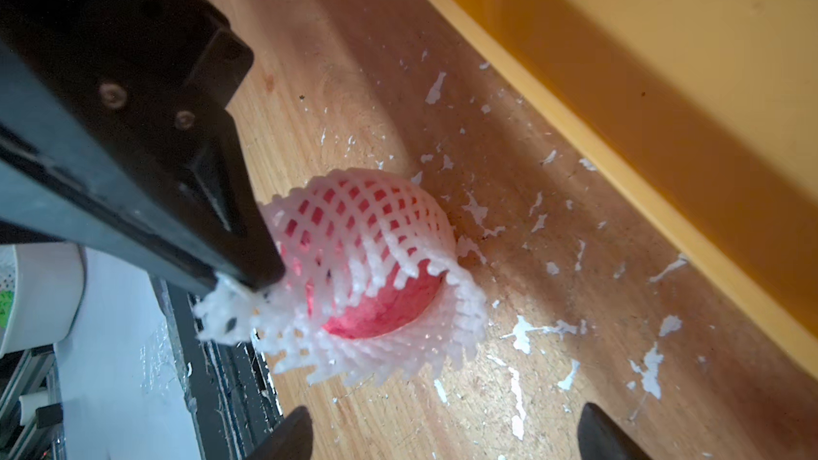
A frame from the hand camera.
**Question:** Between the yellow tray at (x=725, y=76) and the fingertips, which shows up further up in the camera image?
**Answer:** the yellow tray at (x=725, y=76)

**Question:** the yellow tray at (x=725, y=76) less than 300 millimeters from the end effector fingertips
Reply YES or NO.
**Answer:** YES

